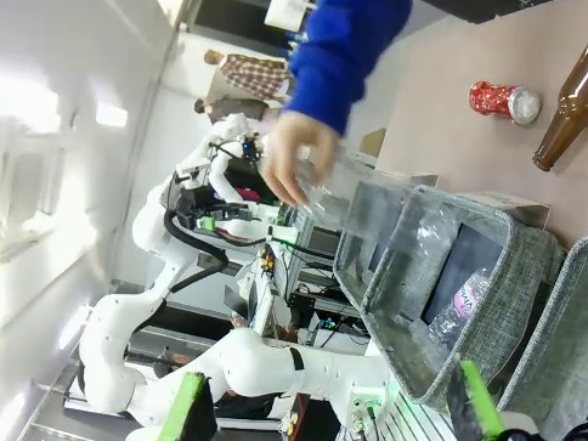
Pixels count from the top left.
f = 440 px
### What is the Euclidean distance between point <242, 46> and point <444, 83>?
[a] 7.5 metres
[b] 4.7 metres
b

### Is the distance from the camera to point <444, 83> smaller than the distance from the camera to point <242, 46>?
[a] Yes
[b] No
a

### depth of point <220, 30>
[a] 5.0 metres
[b] 3.0 metres
a

### Please compute the straight-line distance between point <3, 292> and point <418, 180>.
[a] 2.9 metres
[b] 5.6 metres
a

### How much deeper does point <299, 258> sit in the image than point <418, 180>?
[a] 5.4 metres
[b] 1.6 metres
[c] 2.9 metres
b

### Tell me the distance from the viewpoint to point <224, 86>.
[a] 4.9 metres
[b] 13.8 metres
[c] 8.2 metres
a

### Give me the depth of point <3, 292>.
[a] 2.6 metres
[b] 5.6 metres
[c] 1.7 metres
[d] 3.8 metres
a

